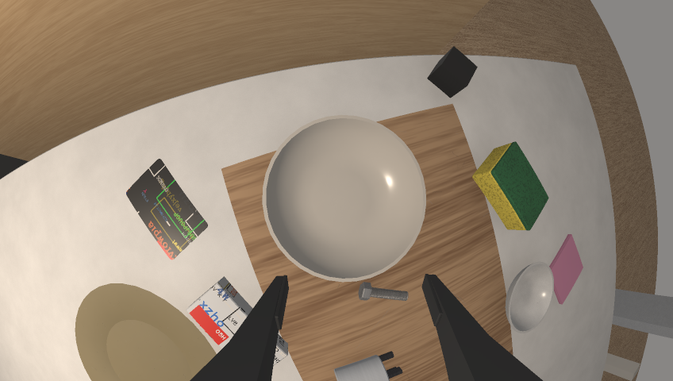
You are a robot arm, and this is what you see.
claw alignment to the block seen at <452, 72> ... 11.2 centimeters right and 9.5 centimeters up
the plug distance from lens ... 21.5 centimeters
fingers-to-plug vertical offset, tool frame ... 15.2 centimeters down
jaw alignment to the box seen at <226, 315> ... 10.3 centimeters left and 9.3 centimeters down
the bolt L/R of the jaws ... right
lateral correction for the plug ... 2.0 centimeters right
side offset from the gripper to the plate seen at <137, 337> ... 21.8 centimeters left
